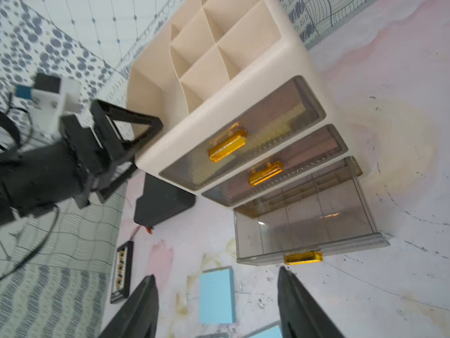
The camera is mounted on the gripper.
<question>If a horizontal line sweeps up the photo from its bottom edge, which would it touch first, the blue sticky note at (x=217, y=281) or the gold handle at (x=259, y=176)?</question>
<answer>the blue sticky note</answer>
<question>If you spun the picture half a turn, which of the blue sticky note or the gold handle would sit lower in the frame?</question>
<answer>the gold handle</answer>
